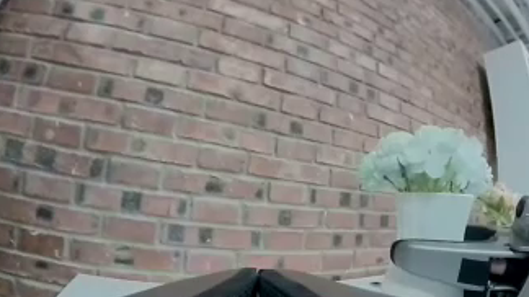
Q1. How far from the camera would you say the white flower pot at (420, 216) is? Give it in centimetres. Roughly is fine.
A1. Around 19 cm

